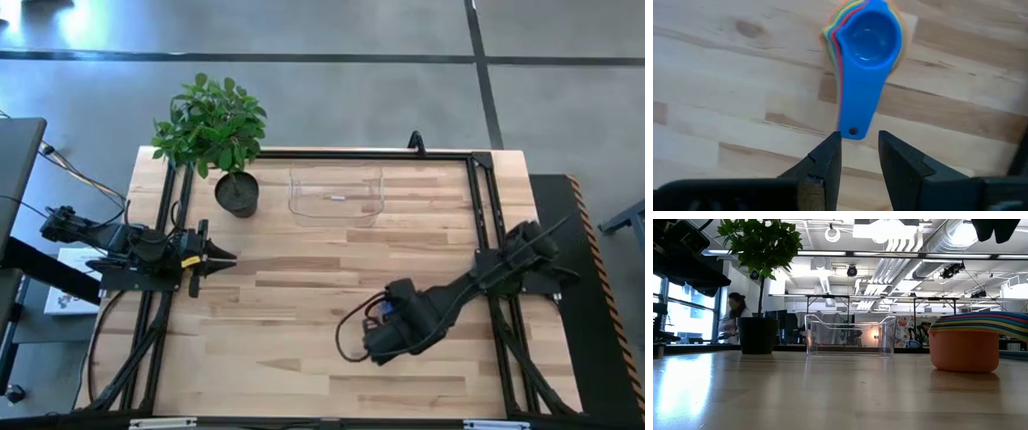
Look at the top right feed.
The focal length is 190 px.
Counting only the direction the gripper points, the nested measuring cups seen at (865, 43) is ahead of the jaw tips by 9.1 centimeters.
